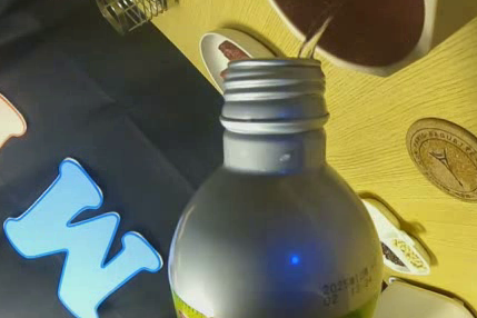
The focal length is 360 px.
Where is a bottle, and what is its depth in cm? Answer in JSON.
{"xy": [274, 256], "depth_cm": 8.6}
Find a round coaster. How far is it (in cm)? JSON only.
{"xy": [451, 158], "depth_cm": 30.8}
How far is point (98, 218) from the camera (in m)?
0.726
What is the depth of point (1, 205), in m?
0.689
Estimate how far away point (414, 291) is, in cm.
54.0
